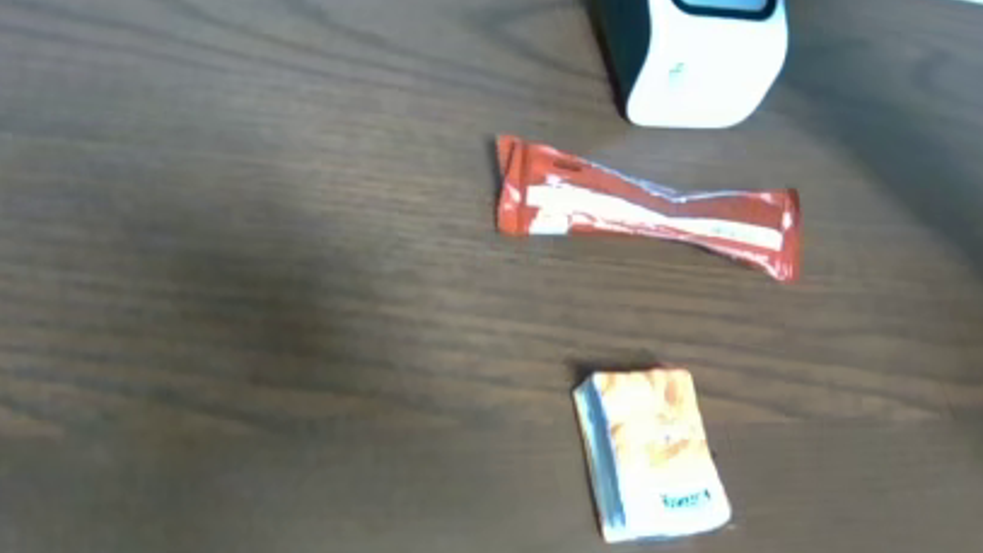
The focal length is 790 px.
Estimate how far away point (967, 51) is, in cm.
57.9
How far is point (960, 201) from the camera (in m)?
0.511
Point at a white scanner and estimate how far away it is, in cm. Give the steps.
Position in the image: (694, 13)
Edge pixels: (605, 42), (786, 42)
Span in pixels = 786 - 605 = 181 px
Real span ≈ 9.9 cm
Distance = focal length · real span / span in pixels = 790 · 9.9 / 181 = 43.2 cm
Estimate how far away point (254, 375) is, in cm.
33.4
